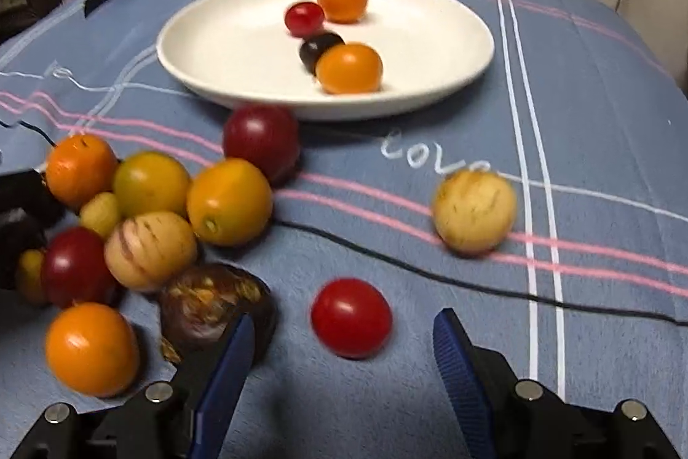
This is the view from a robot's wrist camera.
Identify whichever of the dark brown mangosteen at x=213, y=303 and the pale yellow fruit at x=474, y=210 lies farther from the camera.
The pale yellow fruit.
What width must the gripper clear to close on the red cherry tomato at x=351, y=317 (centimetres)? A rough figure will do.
3 centimetres.
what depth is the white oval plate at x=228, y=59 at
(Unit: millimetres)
263 millimetres.
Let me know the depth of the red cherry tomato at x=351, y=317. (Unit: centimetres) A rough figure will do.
13 centimetres.
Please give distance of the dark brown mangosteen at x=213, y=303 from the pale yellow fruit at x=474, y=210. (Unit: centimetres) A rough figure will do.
11 centimetres.
